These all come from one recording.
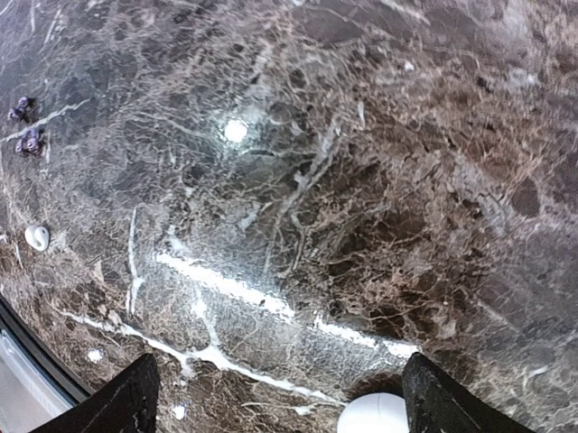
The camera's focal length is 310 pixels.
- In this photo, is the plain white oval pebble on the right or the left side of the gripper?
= left
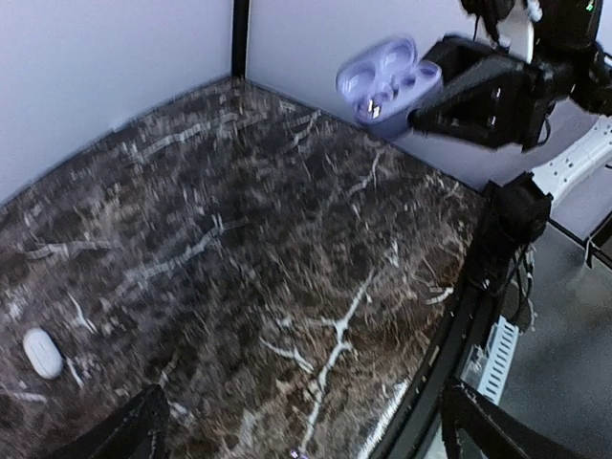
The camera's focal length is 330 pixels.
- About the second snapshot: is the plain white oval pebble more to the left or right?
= left
